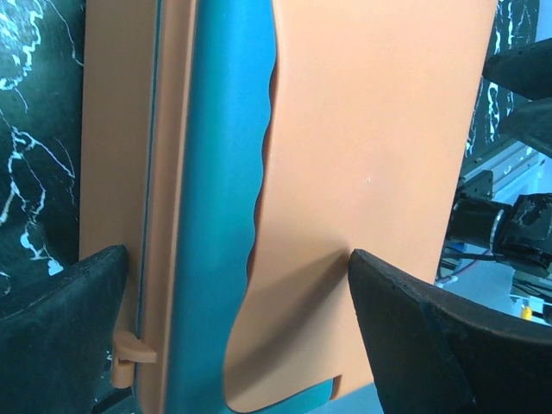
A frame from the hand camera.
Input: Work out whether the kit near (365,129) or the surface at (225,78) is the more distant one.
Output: The kit near (365,129)
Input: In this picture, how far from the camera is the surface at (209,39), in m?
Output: Around 0.097 m
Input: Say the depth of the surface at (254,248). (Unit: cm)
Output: Around 12.0 cm
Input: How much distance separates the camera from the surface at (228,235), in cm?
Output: Around 11.2 cm
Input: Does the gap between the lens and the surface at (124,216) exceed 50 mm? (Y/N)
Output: Y
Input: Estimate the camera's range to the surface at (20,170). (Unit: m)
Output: Around 0.199 m
